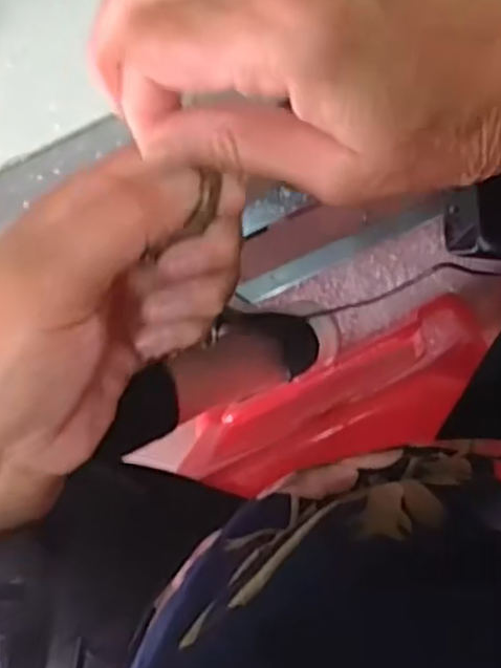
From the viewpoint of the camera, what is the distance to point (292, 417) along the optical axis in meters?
0.761

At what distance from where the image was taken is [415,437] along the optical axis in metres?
0.568

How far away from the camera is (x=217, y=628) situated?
0.312 metres

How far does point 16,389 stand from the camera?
0.707ft

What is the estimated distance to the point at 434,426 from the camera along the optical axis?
565mm

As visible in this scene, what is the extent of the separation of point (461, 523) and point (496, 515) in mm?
17

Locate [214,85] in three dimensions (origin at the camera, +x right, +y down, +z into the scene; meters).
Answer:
(-0.009, -0.064, 0.191)

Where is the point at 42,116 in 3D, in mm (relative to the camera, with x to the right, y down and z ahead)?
(-95, -101, 350)

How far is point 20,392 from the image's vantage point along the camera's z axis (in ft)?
0.709

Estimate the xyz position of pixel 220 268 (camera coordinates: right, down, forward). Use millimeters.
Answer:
(-9, -21, 244)

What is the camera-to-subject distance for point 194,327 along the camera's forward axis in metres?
0.255

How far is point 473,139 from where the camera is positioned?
0.194 metres

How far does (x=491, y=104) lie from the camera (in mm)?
188
